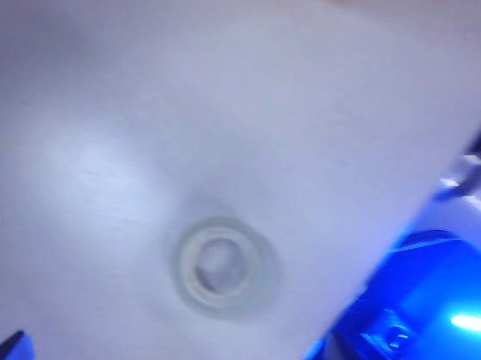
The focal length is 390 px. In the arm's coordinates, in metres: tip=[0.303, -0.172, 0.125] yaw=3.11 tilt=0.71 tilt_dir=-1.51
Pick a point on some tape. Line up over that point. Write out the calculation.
Tape: at (220, 268)
Spot straight below the gripper: (209, 298)
Error right in the image ~ 0.006 m
Error up in the image ~ 0.015 m
Image right, in the arm's axes = (cos(yaw), sin(yaw)) = (cos(3.11), sin(3.11)) = (-1.000, 0.032)
Image up, in the arm's axes = (-sin(yaw), cos(yaw)) = (-0.032, -1.000)
Move = error right * image right + error up * image up = 0.006 * (-1.000, 0.032) + 0.015 * (-0.032, -1.000) = (-0.006, -0.015) m
Target = tip + move = (0.303, -0.172) + (-0.006, -0.015) = (0.297, -0.187) m
Length of the move = sqrt((-0.006)**2 + (-0.015)**2) = 0.016 m
Lined up already (within 0.02 m)? 0.016 < 0.02, so yes
